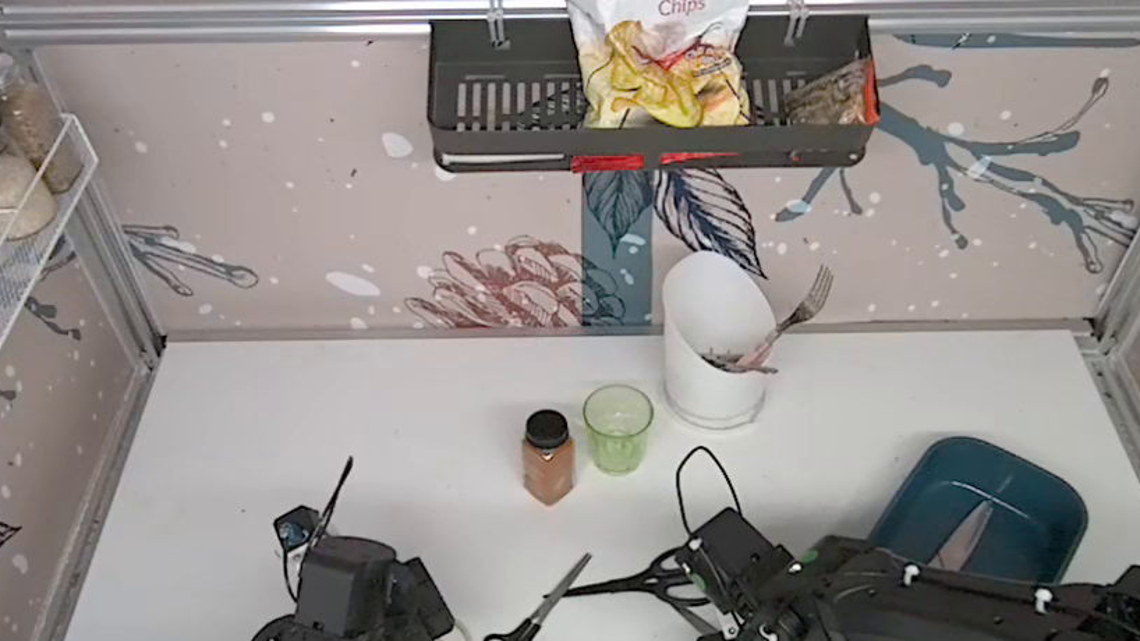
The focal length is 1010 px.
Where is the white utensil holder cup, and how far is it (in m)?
(718, 318), 1.078 m
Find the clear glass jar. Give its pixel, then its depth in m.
(31, 114), 0.863 m
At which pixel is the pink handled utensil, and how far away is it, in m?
(818, 294), 1.051 m
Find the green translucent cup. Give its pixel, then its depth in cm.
(618, 418), 109.0 cm
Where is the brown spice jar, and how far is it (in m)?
(549, 445), 1.008 m
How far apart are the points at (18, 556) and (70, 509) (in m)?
0.12
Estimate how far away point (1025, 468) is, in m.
1.04
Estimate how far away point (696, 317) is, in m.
1.07
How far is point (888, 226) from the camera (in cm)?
118.9
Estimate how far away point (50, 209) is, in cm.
88.7
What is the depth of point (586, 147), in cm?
91.6
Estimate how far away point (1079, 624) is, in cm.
52.2
